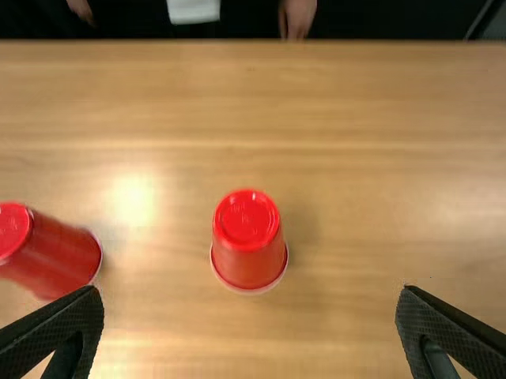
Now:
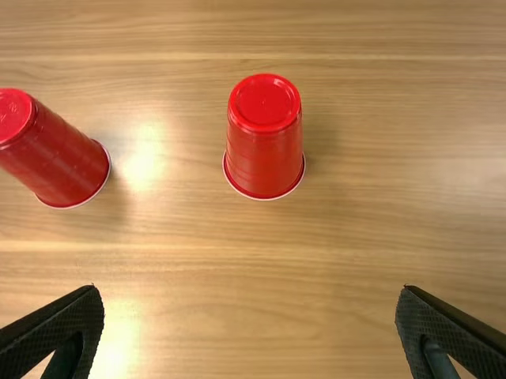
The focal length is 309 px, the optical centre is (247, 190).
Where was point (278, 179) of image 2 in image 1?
[261, 278]
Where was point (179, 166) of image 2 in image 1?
[168, 257]
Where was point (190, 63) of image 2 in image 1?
[180, 151]
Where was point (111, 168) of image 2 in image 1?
[103, 258]
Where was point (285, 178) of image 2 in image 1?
[268, 275]
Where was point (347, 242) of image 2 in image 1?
[328, 335]
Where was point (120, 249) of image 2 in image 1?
[109, 344]
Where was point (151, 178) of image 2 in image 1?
[141, 270]
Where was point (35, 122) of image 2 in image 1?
[33, 233]
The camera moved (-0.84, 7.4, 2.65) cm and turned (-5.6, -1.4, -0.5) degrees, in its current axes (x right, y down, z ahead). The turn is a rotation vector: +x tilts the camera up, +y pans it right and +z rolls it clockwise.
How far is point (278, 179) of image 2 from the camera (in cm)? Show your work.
Match in image 1: (261, 278)
Lens distortion: small
Corrected for the turn = (261, 278) rotated by (5.6, 1.4, 0.5) degrees = (268, 246)
Disparity in y = 246 − 179 = 67 px
Pixels from centre = 246 − 190 = 56 px
Depth = (focal length × move down − pixels from centre × move ahead) ÷ disparity = (309 × 7.4 − 56 × 2.65) ÷ 67 = (2286.6 − 148.4) ÷ 67 = 2138.2 ÷ 67 = 31.9 cm
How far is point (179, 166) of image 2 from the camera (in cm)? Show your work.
Match in image 1: (168, 257)
Lens distortion: small
Corrected for the turn = (168, 257) rotated by (5.6, 1.4, 0.5) degrees = (177, 225)
Disparity in y = 225 − 166 = 59 px
Pixels from centre = 225 − 190 = 35 px
Depth = (focal length × move down − pixels from centre × move ahead) ÷ disparity = (309 × 7.4 − 35 × 2.65) ÷ 59 = (2286.6 − 92.75) ÷ 59 = 2193.85 ÷ 59 = 37.2 cm
